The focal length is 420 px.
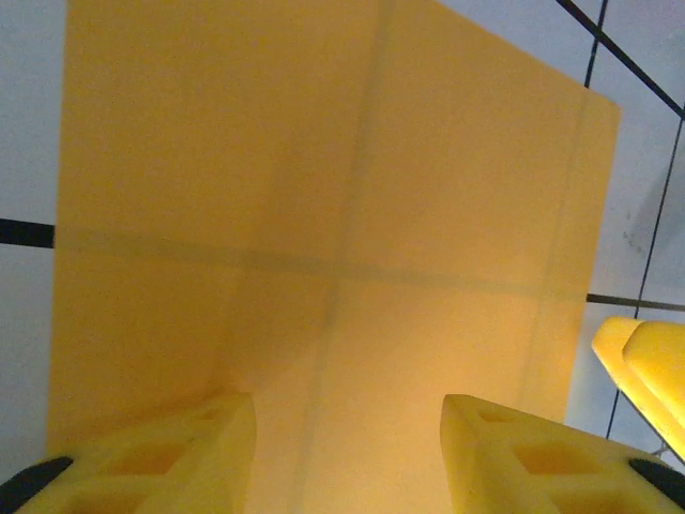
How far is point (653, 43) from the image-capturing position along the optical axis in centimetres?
18.5

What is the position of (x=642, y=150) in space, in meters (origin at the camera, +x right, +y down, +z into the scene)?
(0.141, -0.051, 0.196)

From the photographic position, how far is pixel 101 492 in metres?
0.058

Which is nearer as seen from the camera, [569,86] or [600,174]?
[569,86]

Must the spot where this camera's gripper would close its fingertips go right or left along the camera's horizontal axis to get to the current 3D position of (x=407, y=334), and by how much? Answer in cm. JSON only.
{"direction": "right", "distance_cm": 1.8}

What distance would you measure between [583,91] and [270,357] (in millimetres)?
151

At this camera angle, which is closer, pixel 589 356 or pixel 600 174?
pixel 600 174

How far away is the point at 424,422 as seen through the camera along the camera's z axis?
13.6 centimetres

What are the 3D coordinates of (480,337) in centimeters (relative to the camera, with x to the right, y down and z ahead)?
(4.8, 2.7, 14.6)

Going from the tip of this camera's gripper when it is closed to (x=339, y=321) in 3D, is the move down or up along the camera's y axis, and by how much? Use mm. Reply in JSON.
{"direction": "up", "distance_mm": 18}

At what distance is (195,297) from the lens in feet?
0.285

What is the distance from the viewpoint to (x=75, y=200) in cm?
7.2

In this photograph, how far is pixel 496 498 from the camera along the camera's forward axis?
0.064 meters

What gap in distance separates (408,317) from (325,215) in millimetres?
42

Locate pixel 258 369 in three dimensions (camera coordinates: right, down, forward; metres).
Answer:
(-0.019, 0.026, 0.098)

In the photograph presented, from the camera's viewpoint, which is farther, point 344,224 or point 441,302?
point 441,302

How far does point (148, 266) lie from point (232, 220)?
0.062 ft

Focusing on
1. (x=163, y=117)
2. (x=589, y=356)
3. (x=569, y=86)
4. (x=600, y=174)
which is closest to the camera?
(x=163, y=117)

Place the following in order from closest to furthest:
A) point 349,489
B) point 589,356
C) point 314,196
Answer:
point 314,196 < point 349,489 < point 589,356

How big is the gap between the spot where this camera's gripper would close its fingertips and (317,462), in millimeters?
29

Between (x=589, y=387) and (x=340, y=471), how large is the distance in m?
0.149

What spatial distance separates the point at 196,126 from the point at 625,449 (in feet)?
0.307

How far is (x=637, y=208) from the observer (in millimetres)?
203

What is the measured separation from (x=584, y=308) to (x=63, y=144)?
20.0 centimetres

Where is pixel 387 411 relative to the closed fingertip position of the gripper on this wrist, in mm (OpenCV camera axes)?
(13, 11, 32)

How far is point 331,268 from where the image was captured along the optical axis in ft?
0.345

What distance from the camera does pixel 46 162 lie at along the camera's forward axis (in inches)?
2.72
